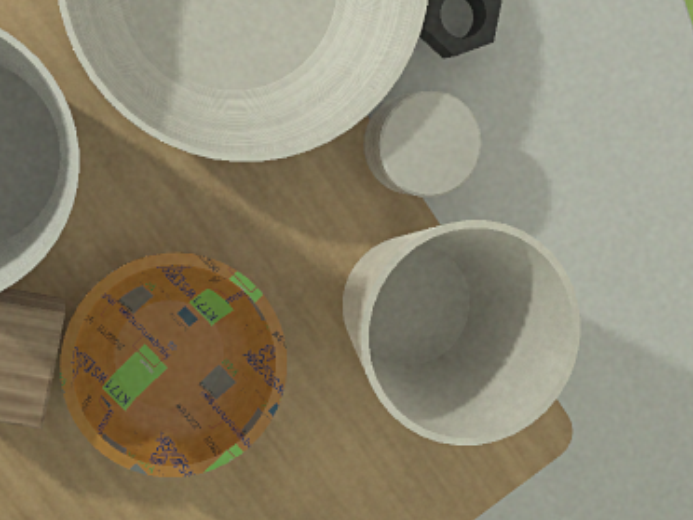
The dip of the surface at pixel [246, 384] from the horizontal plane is 48 degrees.
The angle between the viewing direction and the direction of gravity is 15 degrees.
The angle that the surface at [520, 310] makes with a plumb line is 9 degrees.
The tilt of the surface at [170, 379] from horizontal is 0 degrees.
